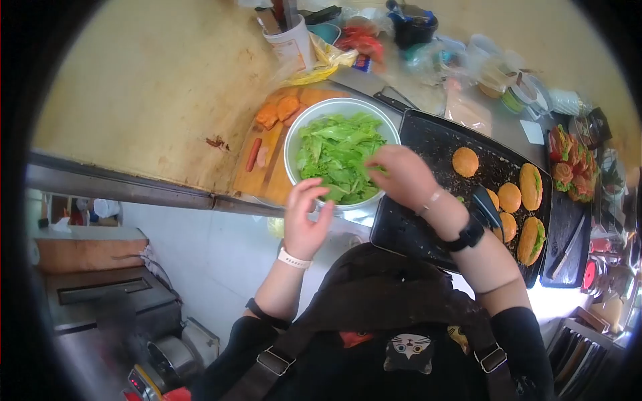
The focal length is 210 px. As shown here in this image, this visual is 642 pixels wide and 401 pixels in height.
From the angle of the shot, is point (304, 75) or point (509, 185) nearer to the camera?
point (509, 185)

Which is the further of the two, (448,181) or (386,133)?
(448,181)

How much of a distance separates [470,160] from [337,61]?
0.522 metres

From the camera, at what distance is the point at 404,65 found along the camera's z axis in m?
0.535

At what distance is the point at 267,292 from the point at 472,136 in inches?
26.55

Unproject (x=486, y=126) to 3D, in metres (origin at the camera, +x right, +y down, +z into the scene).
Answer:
(0.469, -0.267, 0.495)

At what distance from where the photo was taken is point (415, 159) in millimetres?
288

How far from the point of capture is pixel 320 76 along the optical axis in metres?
0.566

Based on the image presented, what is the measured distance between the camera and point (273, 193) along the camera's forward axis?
0.569 m

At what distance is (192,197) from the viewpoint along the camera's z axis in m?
0.434

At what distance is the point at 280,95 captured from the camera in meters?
0.574

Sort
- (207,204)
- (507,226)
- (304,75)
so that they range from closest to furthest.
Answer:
(507,226), (207,204), (304,75)

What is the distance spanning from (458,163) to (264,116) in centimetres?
58.1

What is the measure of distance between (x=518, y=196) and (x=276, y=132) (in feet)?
2.462

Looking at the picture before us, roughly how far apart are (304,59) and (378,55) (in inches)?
9.55

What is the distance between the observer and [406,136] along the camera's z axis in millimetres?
533

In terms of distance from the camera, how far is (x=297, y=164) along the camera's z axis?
0.454 meters

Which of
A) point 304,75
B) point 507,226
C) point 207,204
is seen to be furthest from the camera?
point 304,75

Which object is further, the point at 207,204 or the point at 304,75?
the point at 304,75

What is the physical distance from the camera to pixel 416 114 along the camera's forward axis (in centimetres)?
52.0

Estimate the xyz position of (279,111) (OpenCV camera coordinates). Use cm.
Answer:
(-18.4, -30.3, 55.8)

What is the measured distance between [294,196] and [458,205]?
0.834 feet

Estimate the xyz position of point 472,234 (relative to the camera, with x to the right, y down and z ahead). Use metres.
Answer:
(0.194, 0.036, 0.256)
